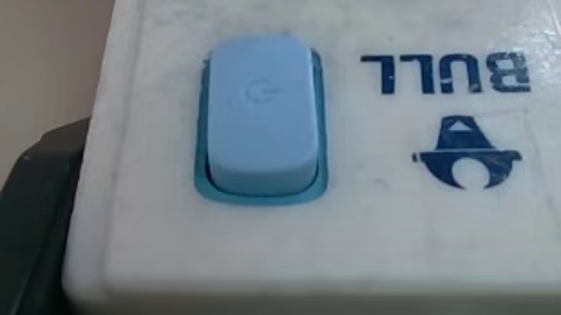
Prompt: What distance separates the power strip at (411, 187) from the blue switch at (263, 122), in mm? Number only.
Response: 16

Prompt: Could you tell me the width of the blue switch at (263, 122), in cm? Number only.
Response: 1.1

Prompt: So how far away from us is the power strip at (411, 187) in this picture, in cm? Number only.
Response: 7.1

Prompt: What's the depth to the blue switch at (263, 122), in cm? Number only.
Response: 7.3

